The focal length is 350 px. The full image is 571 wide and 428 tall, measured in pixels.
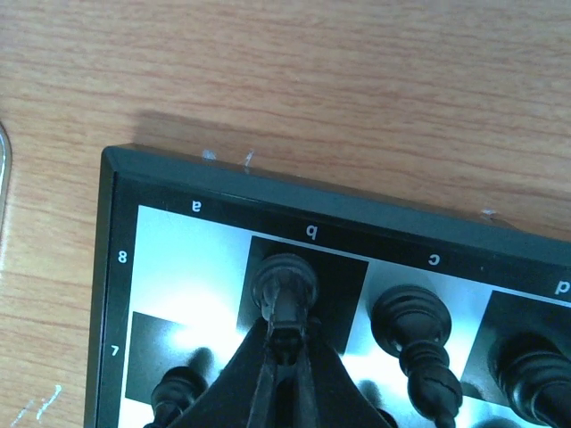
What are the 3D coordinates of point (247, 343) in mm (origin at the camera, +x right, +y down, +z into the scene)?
(-8, 28, 73)

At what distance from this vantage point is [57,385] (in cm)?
13.5

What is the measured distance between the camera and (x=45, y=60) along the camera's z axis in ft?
0.36

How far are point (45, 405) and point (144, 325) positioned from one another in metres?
0.08

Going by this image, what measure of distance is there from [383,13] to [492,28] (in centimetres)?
2.9

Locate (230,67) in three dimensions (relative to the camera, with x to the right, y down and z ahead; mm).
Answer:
(-16, -42, 101)

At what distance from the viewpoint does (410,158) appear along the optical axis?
0.327 feet

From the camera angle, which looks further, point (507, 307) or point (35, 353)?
point (35, 353)

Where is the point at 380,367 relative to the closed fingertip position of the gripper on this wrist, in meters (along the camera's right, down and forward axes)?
(0.025, 0.010, 0.000)

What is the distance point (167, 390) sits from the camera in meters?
0.10

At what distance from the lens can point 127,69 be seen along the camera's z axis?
0.347 ft

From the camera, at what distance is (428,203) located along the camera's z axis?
10.2 cm

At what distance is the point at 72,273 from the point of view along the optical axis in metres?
0.12

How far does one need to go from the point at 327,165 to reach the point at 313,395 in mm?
65

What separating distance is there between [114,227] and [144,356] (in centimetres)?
4.1

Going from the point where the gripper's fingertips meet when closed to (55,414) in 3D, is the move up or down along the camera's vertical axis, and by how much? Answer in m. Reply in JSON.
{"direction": "down", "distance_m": 0.048}

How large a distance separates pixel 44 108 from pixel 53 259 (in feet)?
0.17

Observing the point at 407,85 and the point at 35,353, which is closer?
the point at 407,85

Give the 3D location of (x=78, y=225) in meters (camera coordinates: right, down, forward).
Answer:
(-0.071, 0.004, 0.119)

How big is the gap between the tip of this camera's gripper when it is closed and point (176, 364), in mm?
38

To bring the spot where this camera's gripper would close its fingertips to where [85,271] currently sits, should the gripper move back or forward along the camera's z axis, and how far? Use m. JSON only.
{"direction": "forward", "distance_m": 0.027}

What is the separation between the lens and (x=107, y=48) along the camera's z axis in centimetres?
10.5

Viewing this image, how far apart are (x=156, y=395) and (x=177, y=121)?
0.270ft

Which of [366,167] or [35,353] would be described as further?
[35,353]

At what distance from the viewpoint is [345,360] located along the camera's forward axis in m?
0.10
